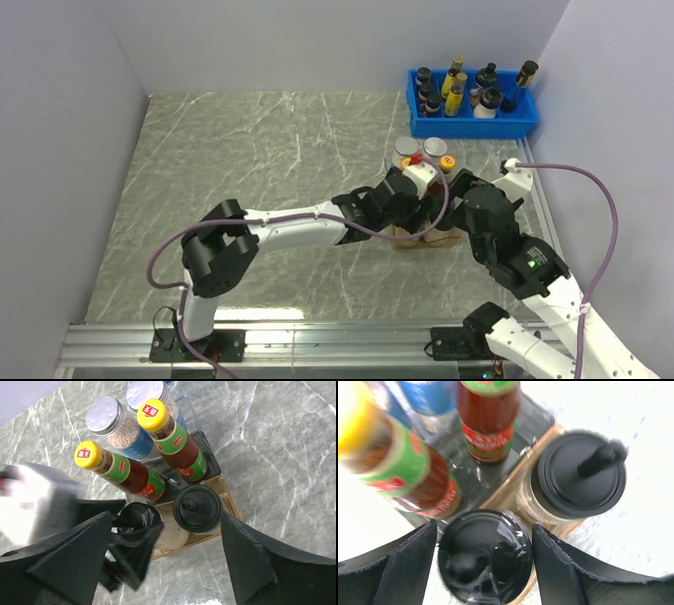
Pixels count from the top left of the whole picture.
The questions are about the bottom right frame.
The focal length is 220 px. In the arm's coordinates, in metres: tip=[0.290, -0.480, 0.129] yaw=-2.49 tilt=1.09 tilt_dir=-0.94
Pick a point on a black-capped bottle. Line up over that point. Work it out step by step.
Black-capped bottle: pixel (485, 559)
Spot straight below the gripper: (483, 527)
Offset right in the picture ≈ 0.001 m
Offset up in the picture ≈ -0.021 m
Picture right, in the arm's axes = (cos(yaw), sin(yaw)) = (cos(-2.49), sin(-2.49)) = (-0.795, -0.606)
Picture up, in the arm's axes = (-sin(yaw), cos(yaw)) = (0.606, -0.795)
Move = offset right × picture right + offset up × picture up = 0.001 × (-0.795, -0.606) + (-0.021) × (0.606, -0.795) = (-0.014, 0.016) m
Goal = tip + move = (0.290, -0.480) + (-0.014, 0.016) = (0.276, -0.464) m
Length of the move = √((-0.014)² + 0.016²) = 0.021 m
Lined up to begin with (within 0.02 m)? 0.021 ≥ 0.02, so no
